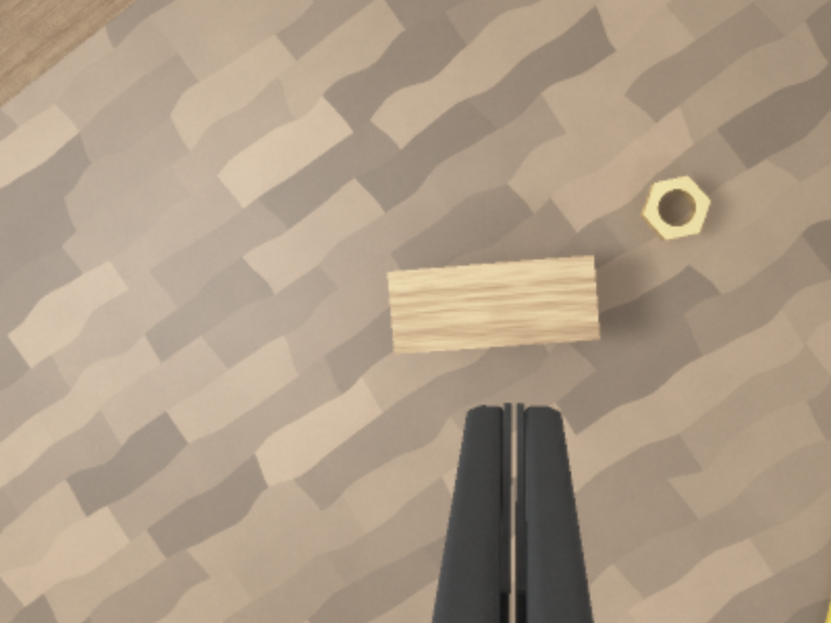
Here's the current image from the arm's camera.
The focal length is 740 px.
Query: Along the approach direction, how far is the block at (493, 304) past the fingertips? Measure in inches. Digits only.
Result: 9.0
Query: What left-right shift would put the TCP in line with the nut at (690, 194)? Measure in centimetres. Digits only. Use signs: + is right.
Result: 9.8
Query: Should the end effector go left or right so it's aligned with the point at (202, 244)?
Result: left
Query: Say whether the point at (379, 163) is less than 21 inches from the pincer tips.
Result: Yes.
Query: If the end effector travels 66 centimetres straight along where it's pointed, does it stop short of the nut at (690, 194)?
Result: No.
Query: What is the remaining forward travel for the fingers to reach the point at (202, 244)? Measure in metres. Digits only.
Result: 0.289
